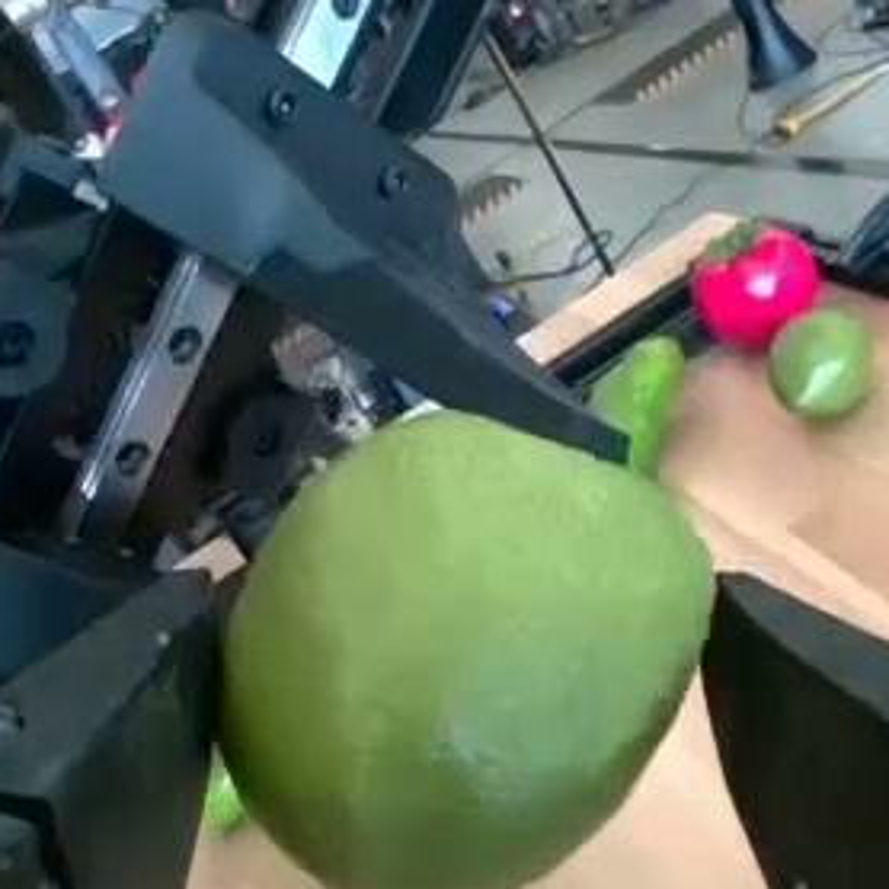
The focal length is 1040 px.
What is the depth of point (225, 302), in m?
0.164
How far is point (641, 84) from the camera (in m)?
4.502
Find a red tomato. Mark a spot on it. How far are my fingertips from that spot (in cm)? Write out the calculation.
Where the fingertips would meet: at (475, 625), depth ≈ 10.9 cm
Red tomato: at (756, 289), depth ≈ 57.2 cm
Ahead = object depth − fingertip depth = 57.2 − 10.9 = 46.3 cm
Right of the fingertips ≈ 20.0 cm
Down from the fingertips ≈ -10.6 cm
Total distance = √(ahead² + right² + down²) = √(46.3² + 20.0² + (-10.6)²) = 51.5 cm
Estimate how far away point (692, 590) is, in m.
0.096
